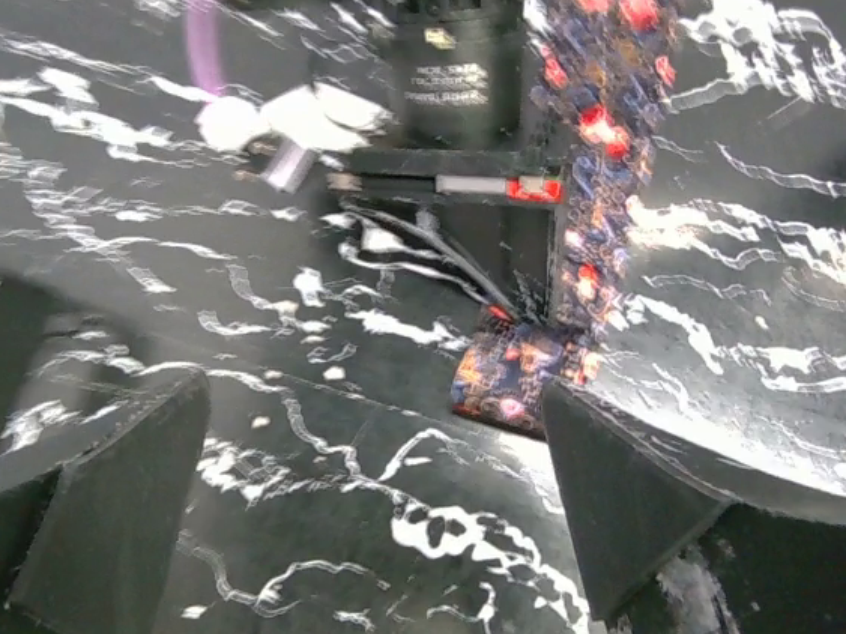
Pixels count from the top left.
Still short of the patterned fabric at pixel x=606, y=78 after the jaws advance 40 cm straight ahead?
No.

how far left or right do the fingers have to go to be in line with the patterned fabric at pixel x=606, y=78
Right: 13.0 cm.

